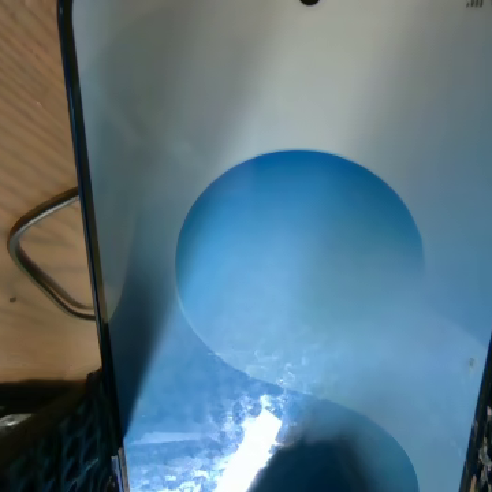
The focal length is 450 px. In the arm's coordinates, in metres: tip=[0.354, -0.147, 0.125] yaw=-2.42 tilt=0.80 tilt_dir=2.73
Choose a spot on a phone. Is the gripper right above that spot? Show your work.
Phone: pixel (310, 131)
Going straight down, the gripper lands at: (293, 403)
Gap right in the picture: about 0.018 m
Gap up in the picture: about 0.042 m
Picture right, in the arm's axes = (cos(yaw), sin(yaw)) = (cos(-2.42), sin(-2.42)) = (-0.751, -0.661)
Picture up, in the arm's axes = (-sin(yaw), cos(yaw)) = (0.661, -0.751)
Move = gap right * picture right + gap up * picture up = 0.018 * (-0.751, -0.661) + 0.042 * (0.661, -0.751) = (0.014, -0.043) m
Target = tip + move = (0.354, -0.147) + (0.014, -0.043) = (0.368, -0.190) m
Length of the move = sqrt(0.014^2 + (-0.043)^2) = 0.045 m
Lined up (within 0.02 m)? 0.045 >= 0.02, so no
